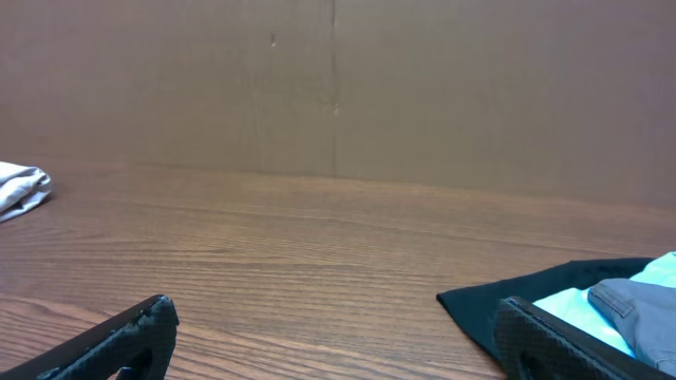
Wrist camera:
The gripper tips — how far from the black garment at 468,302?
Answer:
roughly 30.5 centimetres
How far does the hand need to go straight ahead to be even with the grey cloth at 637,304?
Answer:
roughly 16.0 centimetres
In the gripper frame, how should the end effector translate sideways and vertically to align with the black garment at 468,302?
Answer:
right by 13.7 centimetres, then down by 18.3 centimetres
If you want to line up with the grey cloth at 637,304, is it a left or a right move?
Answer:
right
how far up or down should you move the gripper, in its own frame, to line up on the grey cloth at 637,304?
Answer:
down by 14.6 centimetres
